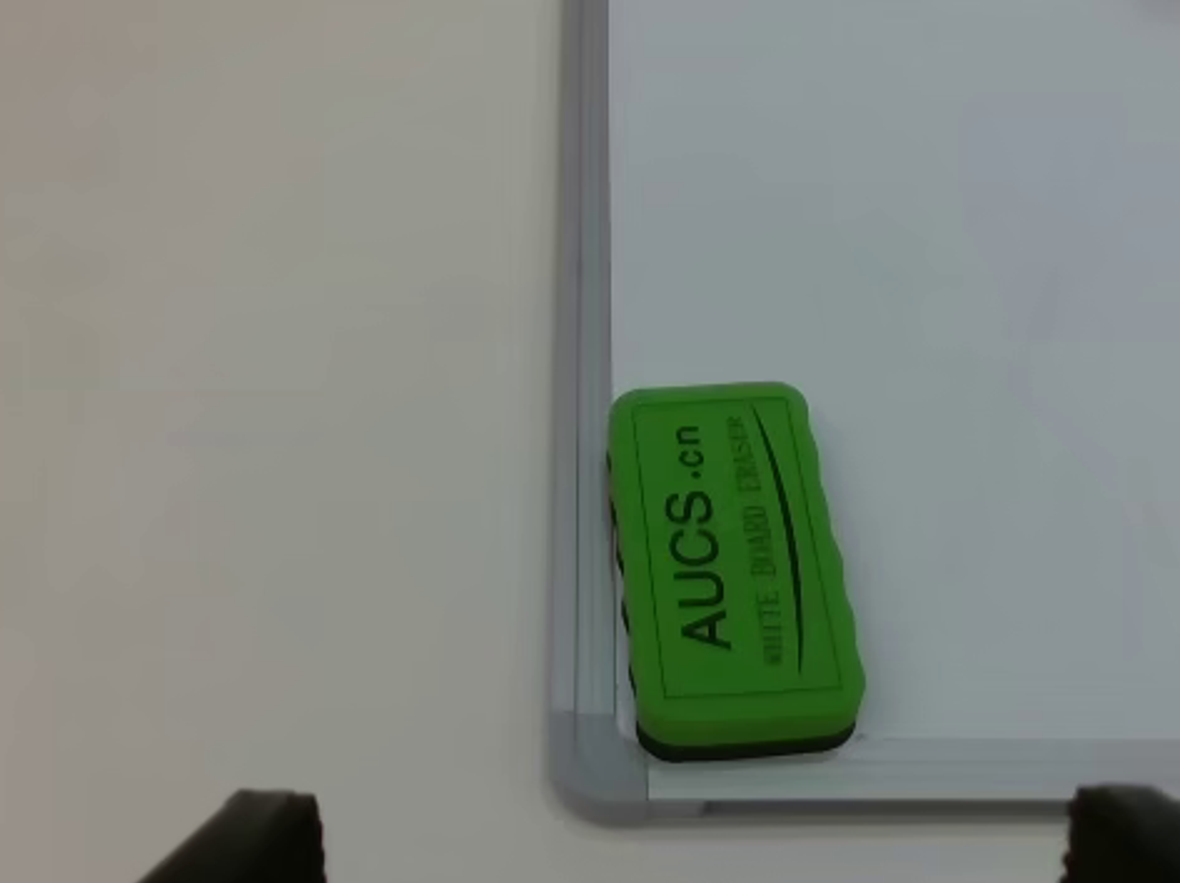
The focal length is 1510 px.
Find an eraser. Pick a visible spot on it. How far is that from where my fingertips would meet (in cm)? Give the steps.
Where the fingertips would meet: at (699, 840), depth ≈ 12.4 cm
Eraser: at (737, 572), depth ≈ 41.3 cm
Forward = object depth - fingertip depth = 41.3 - 12.4 = 28.9 cm
Right of the fingertips ≈ 1.8 cm
Down from the fingertips ≈ -0.3 cm
Total distance = √(forward² + right² + down²) = √(28.9² + 1.8² + (-0.3)²) = 29.0 cm
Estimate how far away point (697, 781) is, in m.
0.40
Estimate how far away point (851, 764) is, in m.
0.41
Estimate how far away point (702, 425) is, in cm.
44.4
